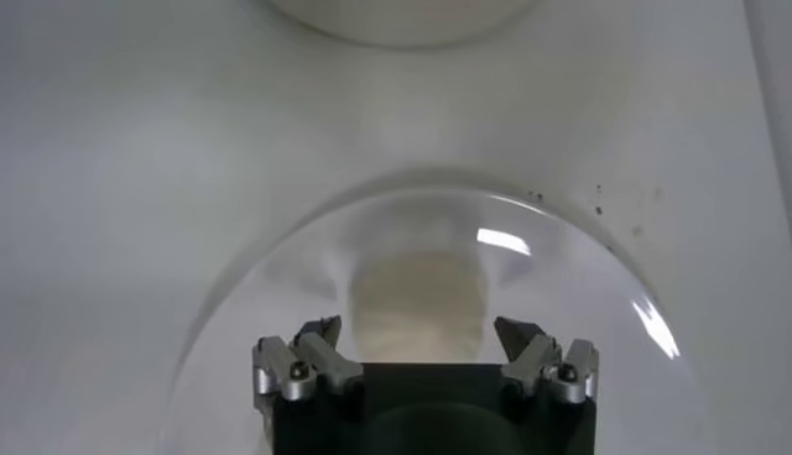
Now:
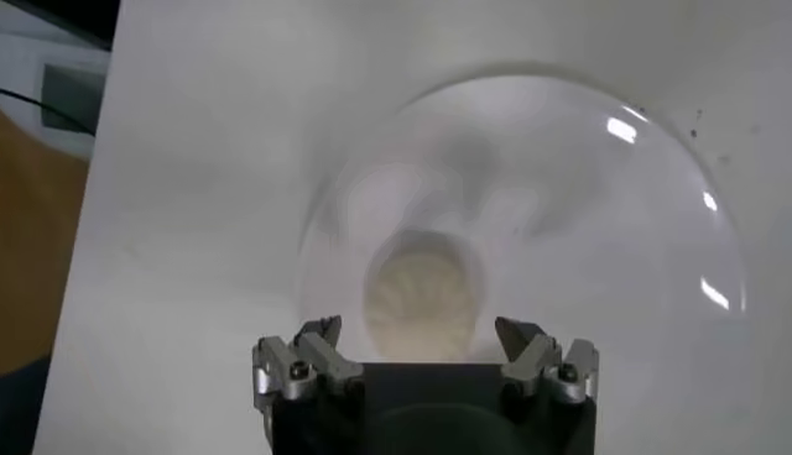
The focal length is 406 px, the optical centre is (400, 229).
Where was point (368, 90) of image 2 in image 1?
[229, 231]
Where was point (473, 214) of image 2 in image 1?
[376, 354]
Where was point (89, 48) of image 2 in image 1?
out of view
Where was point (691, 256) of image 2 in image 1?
[630, 350]
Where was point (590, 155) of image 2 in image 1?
[494, 258]
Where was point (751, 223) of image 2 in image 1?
[682, 294]
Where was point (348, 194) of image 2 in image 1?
[215, 366]
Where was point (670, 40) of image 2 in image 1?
[549, 120]
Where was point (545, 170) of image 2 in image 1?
[448, 285]
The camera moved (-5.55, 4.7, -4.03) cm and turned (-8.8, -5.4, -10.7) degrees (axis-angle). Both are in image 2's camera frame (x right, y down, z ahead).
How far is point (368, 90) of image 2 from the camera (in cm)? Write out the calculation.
In image 1: (229, 231)
Lens distortion: small
Without the rotation = (229, 231) rotated by (8.8, 5.4, 10.7) degrees = (278, 142)
Disparity in x = 278 - 368 = -90 px
Pixels from centre = 278 - 400 = -122 px
Depth = (focal length * move right - pixels from centre * move ahead) / disparity = (406 * (-5.55) - (-122) * (-4.03)) / (-90) = (-2253.3 - 491.66) / (-90) = -2744.96 / (-90) = 30.5 cm
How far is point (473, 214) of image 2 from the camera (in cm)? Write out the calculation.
In image 1: (376, 354)
Lens distortion: small
Without the rotation = (376, 354) rotated by (8.8, 5.4, 10.7) degrees = (398, 286)
Disparity in x = 398 - 473 = -75 px
Pixels from centre = 398 - 400 = -2 px
Depth = (focal length * move right - pixels from centre * move ahead) / disparity = (406 * (-5.55) - (-2) * (-4.03)) / (-75) = (-2253.3 - 8.06) / (-75) = -2261.36 / (-75) = 30.2 cm
